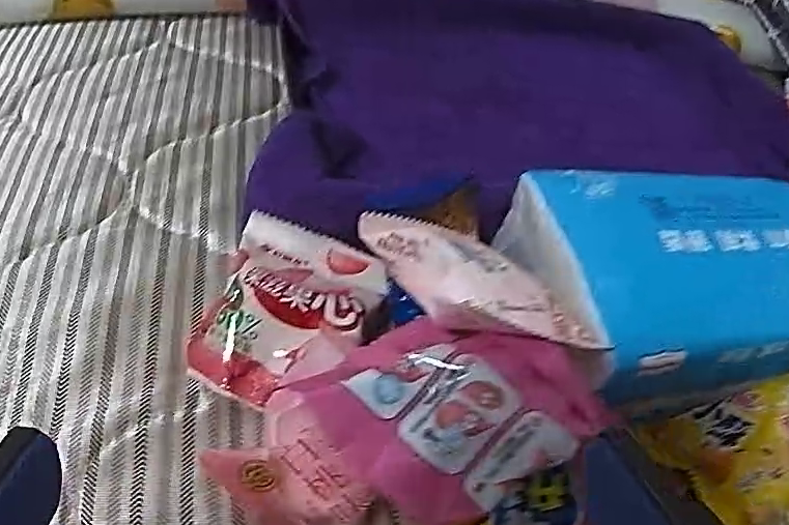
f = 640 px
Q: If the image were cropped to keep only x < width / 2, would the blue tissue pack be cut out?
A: yes
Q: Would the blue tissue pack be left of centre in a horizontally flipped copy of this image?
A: yes
